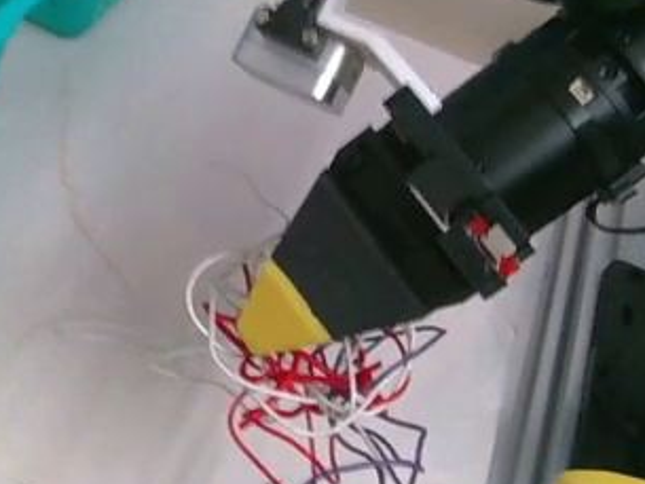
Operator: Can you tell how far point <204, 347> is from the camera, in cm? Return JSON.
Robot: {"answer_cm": 45.4}
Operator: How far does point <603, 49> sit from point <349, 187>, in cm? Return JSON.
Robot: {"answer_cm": 8.8}
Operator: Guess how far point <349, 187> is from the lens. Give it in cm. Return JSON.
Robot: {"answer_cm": 28.5}
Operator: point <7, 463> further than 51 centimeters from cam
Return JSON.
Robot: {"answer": false}
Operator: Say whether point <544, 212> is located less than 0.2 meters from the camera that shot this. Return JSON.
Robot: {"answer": false}
